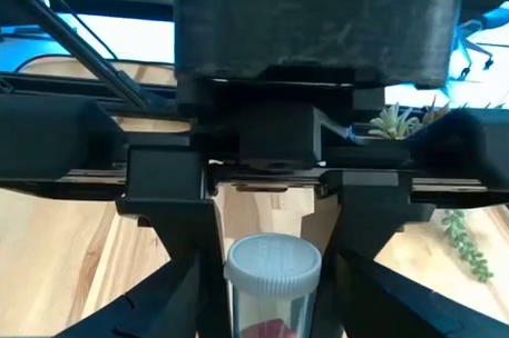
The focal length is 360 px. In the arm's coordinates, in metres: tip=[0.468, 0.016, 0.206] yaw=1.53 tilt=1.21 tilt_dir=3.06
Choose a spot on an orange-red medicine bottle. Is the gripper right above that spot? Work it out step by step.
Orange-red medicine bottle: at (266, 332)
Spot straight below the gripper: below the picture
Offset right in the picture ≈ -0.001 m
Offset up in the picture ≈ -0.017 m (measured in the arm's xy plane; from this camera angle, the point appears above the landing spot)
Picture right, in the arm's axes = (cos(yaw), sin(yaw)) = (cos(1.53), sin(1.53)) = (0.041, 0.999)
Picture up, in the arm's axes = (-sin(yaw), cos(yaw)) = (-0.999, 0.041)
Move = offset right × picture right + offset up × picture up = -0.001 × (0.041, 0.999) + (-0.017) × (-0.999, 0.041) = (0.017, -0.002) m
New position = tip + move = (0.468, 0.016) + (0.017, -0.002) = (0.485, 0.014) m
Distance to move = √(0.017² + (-0.002)²) = 0.017 m
Lined up (within 0.02 m)? 0.017 < 0.02, so yes
